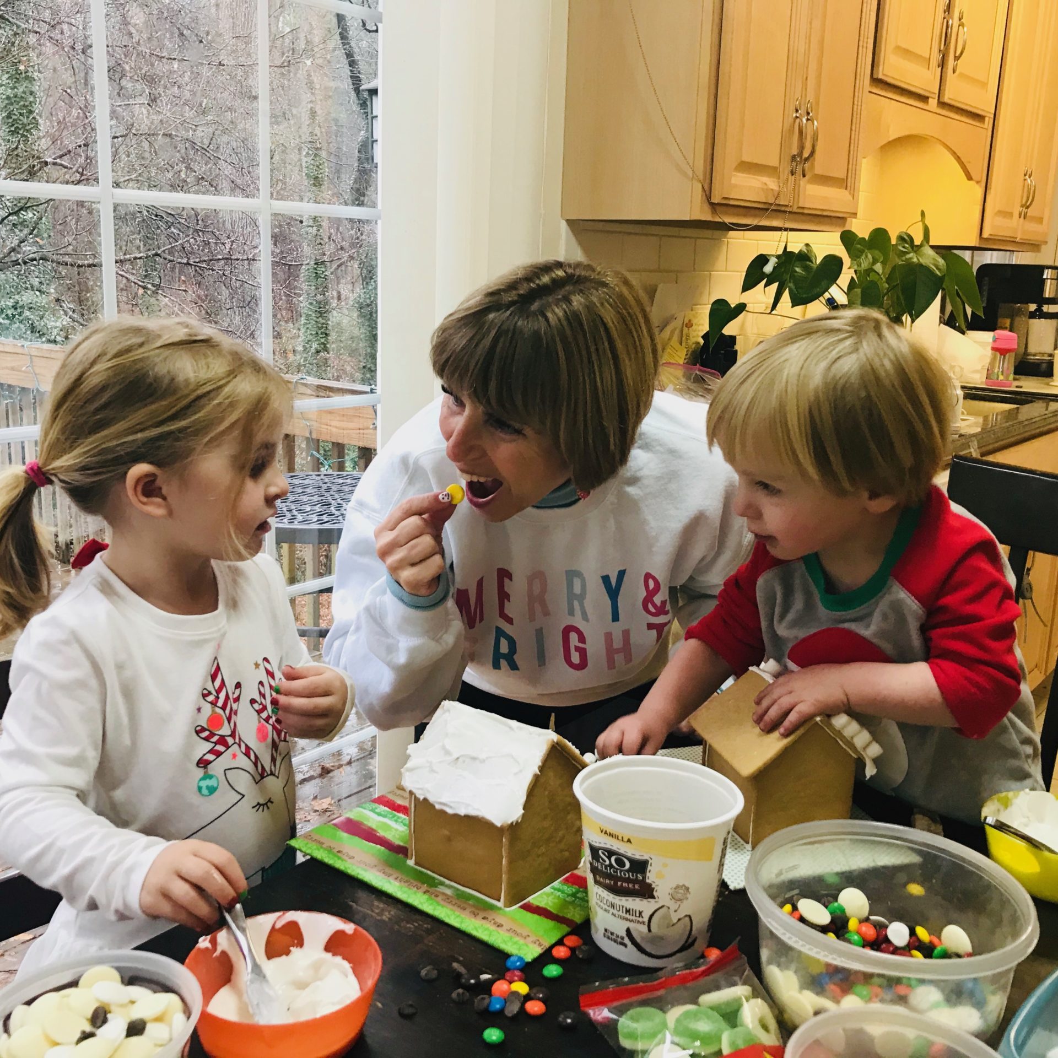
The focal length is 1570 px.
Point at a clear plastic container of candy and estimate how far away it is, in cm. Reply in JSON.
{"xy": [894, 900], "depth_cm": 107.7}
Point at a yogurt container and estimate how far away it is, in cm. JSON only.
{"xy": [654, 854], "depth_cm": 101.9}
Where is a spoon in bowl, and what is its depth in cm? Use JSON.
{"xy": [255, 972], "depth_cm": 98.1}
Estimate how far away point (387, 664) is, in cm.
149.1
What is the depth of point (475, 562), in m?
1.578
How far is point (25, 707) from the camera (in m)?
1.180
